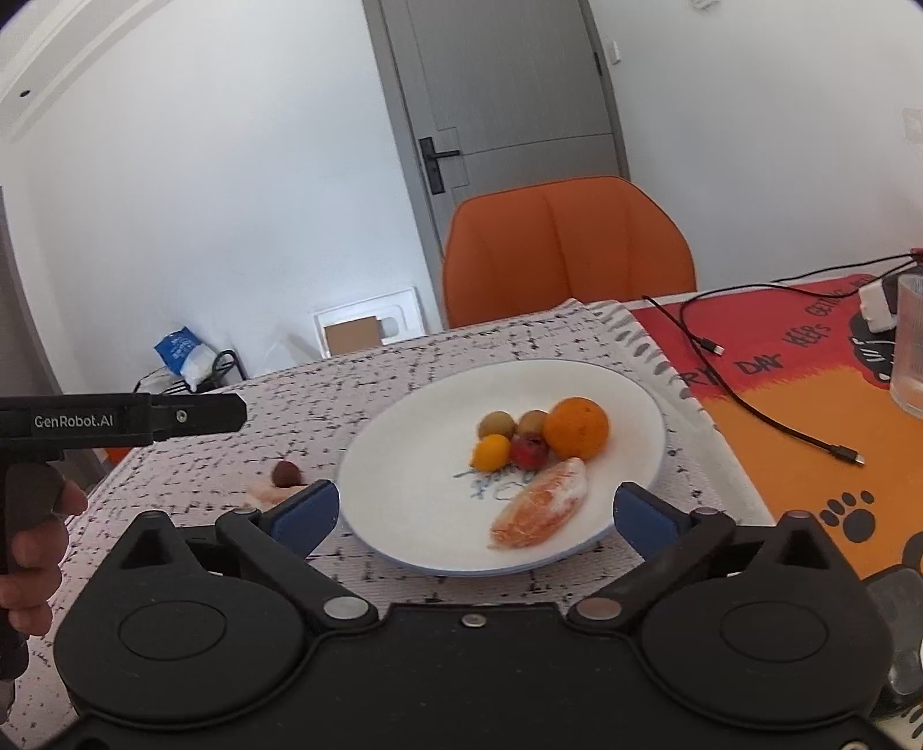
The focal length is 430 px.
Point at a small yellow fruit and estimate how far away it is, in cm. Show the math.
Pixel: (491, 453)
Edge pixels: (486, 473), (496, 434)
Apparent size = sqrt((496 - 486)**2 + (473 - 434)**2) = 40 px
Physical size ~ 2.7 cm
Distance = focal length * physical size / apparent size = 430 * 2.7 / 40 = 29.0 cm
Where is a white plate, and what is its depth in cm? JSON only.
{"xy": [416, 518], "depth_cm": 25.9}
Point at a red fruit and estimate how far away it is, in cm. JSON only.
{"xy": [529, 451], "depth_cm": 26.9}
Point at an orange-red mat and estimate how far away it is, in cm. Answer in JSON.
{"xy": [807, 415], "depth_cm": 25.9}
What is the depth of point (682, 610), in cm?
5.2
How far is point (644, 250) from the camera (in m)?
0.746
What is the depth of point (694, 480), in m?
0.235
